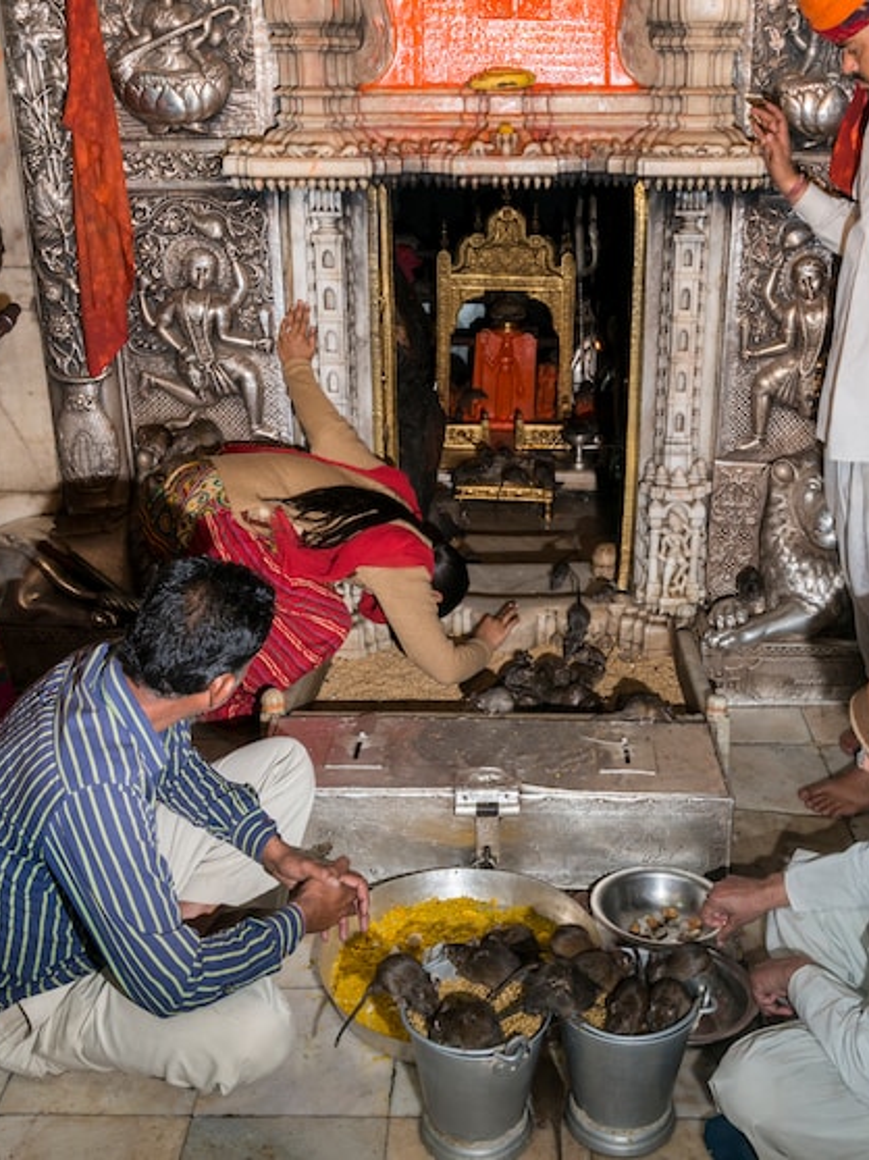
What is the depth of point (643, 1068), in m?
2.678
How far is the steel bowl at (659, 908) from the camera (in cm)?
330.7
